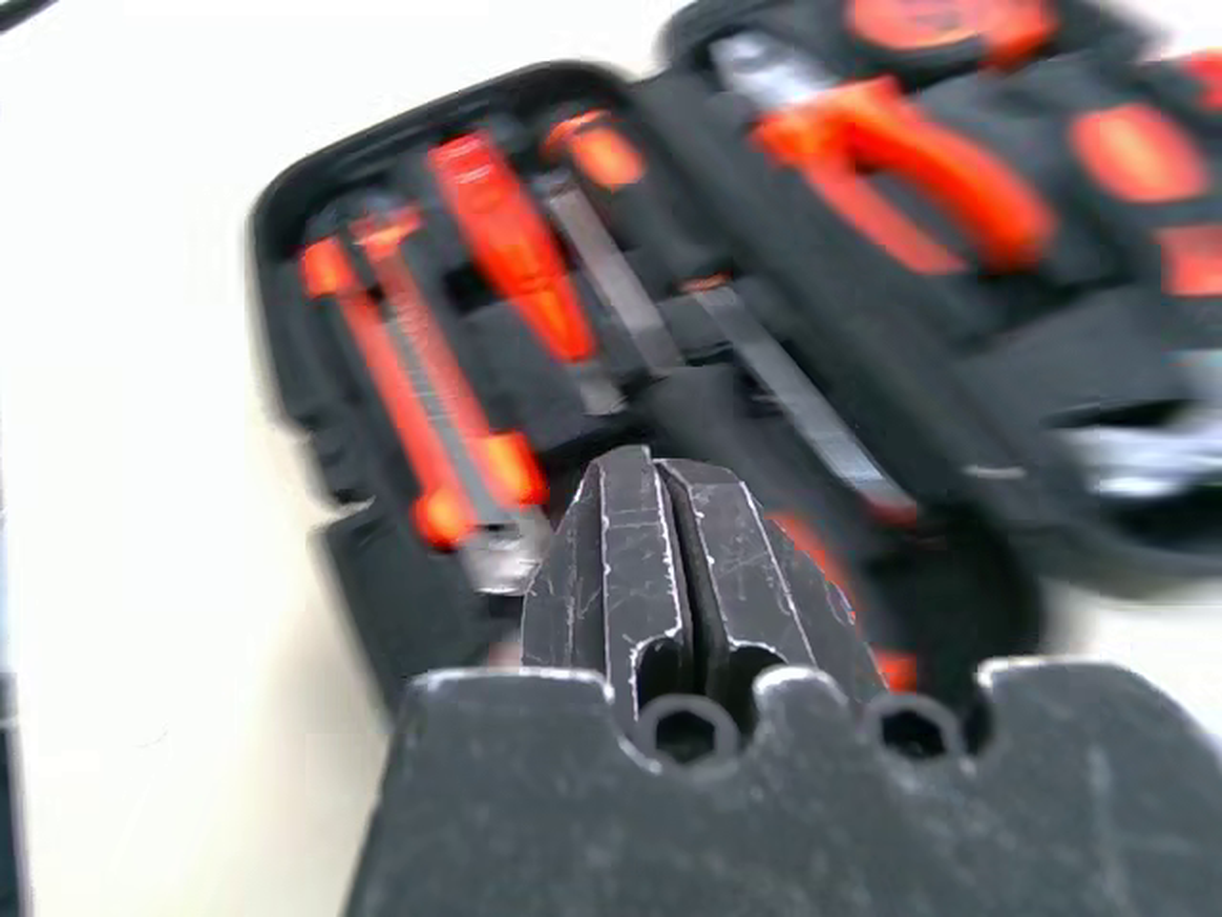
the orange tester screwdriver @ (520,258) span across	21 mm
